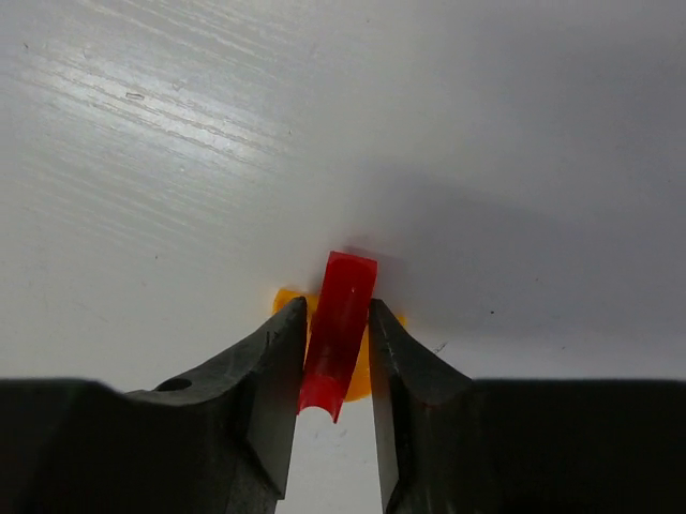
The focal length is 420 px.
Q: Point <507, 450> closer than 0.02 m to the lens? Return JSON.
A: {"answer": false}
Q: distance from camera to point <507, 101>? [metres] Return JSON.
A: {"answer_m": 0.11}
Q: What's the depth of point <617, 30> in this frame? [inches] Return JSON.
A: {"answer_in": 4}
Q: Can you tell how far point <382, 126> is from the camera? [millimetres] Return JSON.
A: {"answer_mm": 119}
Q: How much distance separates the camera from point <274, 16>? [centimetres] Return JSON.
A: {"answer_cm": 11}
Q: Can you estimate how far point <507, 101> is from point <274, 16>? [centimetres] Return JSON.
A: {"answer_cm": 6}
